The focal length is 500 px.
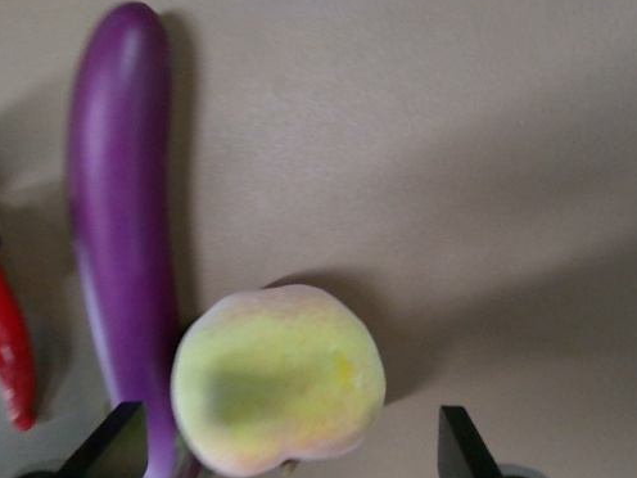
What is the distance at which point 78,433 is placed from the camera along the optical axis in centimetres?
28.0

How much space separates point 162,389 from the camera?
221 millimetres

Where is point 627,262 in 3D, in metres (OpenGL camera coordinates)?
(0.123, -0.009, -0.194)

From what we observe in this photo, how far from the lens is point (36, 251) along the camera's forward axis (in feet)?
0.857

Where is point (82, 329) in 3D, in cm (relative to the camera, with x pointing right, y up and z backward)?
(-12.5, -4.8, -26.5)

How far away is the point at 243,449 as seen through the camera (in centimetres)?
17.3

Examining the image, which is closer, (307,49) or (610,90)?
(610,90)

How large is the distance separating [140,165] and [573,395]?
0.205 metres

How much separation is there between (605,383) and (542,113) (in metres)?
0.115

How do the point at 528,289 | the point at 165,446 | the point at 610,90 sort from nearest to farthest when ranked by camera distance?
the point at 610,90 < the point at 528,289 < the point at 165,446

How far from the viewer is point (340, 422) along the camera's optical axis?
0.175m

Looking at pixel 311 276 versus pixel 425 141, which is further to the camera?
pixel 311 276

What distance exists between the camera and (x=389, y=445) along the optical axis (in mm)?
234

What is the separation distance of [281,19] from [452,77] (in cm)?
7.5

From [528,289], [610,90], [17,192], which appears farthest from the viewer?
[17,192]

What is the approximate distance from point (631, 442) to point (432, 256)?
0.115 m

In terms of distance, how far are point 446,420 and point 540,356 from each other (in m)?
0.095

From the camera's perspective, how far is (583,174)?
0.628 ft

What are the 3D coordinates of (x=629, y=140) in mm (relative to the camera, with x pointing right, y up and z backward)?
(119, 37, -185)

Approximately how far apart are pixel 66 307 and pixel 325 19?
0.196 meters

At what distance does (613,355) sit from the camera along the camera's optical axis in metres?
0.201

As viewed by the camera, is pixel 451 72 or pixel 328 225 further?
pixel 328 225

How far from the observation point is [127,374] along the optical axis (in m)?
0.217
